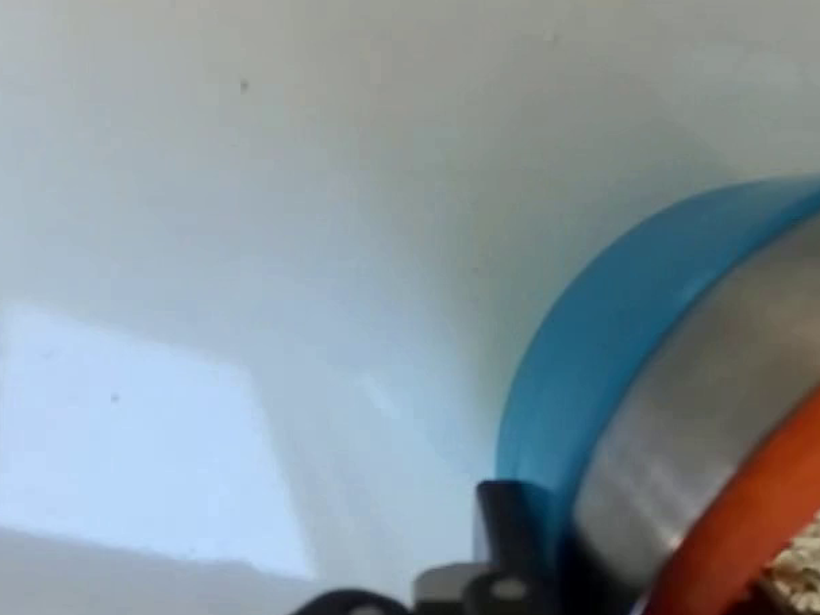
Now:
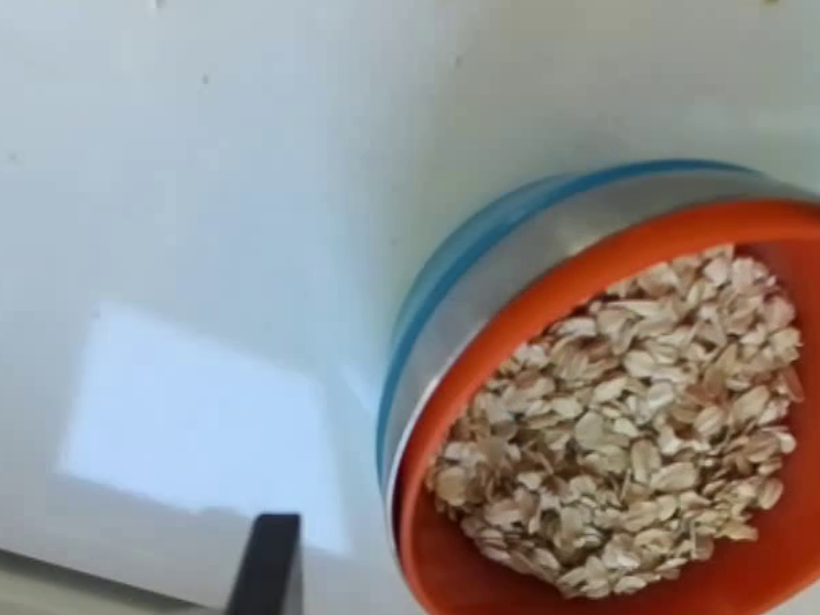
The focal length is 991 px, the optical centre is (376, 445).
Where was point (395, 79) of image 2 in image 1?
[480, 69]
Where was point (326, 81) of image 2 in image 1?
[394, 78]
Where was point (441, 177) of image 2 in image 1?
[535, 189]
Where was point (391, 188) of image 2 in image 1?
[474, 207]
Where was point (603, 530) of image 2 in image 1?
out of view
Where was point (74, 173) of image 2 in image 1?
[73, 223]
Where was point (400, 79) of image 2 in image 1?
[486, 68]
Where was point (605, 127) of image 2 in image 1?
[730, 111]
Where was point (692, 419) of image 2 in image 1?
out of view
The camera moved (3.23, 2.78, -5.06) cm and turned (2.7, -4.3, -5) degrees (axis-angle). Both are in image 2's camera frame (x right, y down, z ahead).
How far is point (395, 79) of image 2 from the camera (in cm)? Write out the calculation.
Match in image 1: (480, 69)
Lens distortion: small
Corrected for the turn = (480, 69) rotated by (-2.7, 4.3, 5) degrees = (584, 131)
Parallax in x = 584 - 395 = 189 px
Pixels from centre = 584 - 376 = 208 px
Depth = (focal length * move right - pixels from centre * move ahead) / parallax = (991 * 3.23 - 208 * (-5.06)) / 189 = (3200.93 - (-1052.48)) / 189 = 4253.41 / 189 = 22.5 cm
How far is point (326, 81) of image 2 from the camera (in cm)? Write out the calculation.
Match in image 1: (394, 78)
Lens distortion: small
Corrected for the turn = (394, 78) rotated by (-2.7, 4.3, 5) degrees = (497, 135)
Parallax in x = 497 - 326 = 171 px
Pixels from centre = 497 - 376 = 121 px
Depth = (focal length * move right - pixels from centre * move ahead) / parallax = (991 * 3.23 - 121 * (-5.06)) / 171 = (3200.93 - (-612.26)) / 171 = 3813.19 / 171 = 22.3 cm
